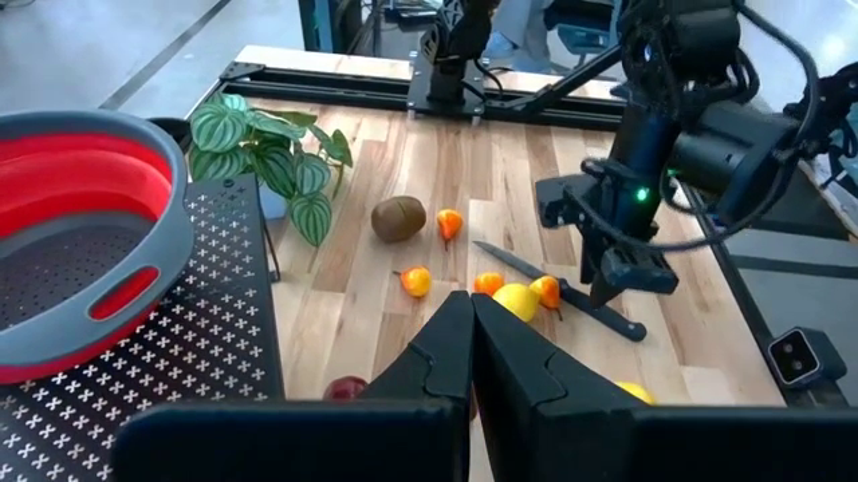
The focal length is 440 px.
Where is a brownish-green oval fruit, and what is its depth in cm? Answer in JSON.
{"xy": [397, 213], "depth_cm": 50.7}
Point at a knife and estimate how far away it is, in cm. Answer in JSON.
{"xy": [633, 330], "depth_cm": 45.5}
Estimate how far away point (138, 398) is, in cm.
25.2
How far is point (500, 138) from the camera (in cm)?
69.7
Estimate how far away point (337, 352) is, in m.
0.426
